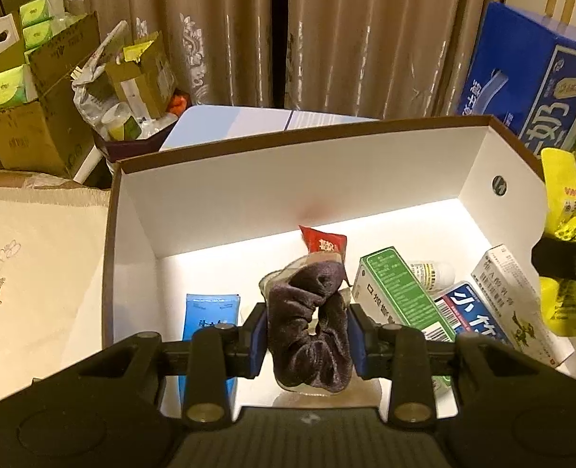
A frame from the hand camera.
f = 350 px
What's the camera-distance offset of the point at 467,117 beyond the point at 88,365?
Around 0.211 m, I think.
Is it more than 0.04 m from the camera to the point at 163,361?
yes
What depth would a depth sensor at the camera report for the point at 368,360?
Maybe 0.101 m.
what's the real distance the point at 80,324 to the point at 88,365
Close to 0.247 m.
Can you see whether the point at 80,324 or the point at 9,154 is farther from the camera?
The point at 9,154 is more distant.
Q: distance between the point at 368,360 and the point at 163,361?
0.061 m or so.
Tell me the distance from the camera to the point at 112,396.
0.061 m from the camera.
